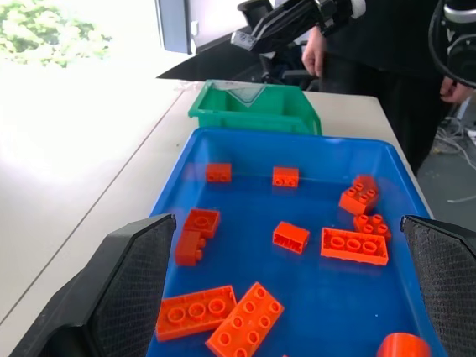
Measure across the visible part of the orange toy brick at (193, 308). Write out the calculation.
Real size ≈ 3.0 cm
Endpoints: (190, 294), (198, 332)
Size in pixels = √((198 - 190)² + (332 - 294)²) = 39 px
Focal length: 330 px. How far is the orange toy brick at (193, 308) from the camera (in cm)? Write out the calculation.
Distance = focal length × real size / size in pixels = 330 × 3.0 / 39 = 25.4 cm
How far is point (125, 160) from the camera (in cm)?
44.3
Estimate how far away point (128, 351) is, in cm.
6.7
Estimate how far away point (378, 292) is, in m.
0.283
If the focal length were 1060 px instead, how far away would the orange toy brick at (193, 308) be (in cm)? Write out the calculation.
Distance = focal length × real size / size in pixels = 1060 × 3.0 / 39 = 81.5 cm
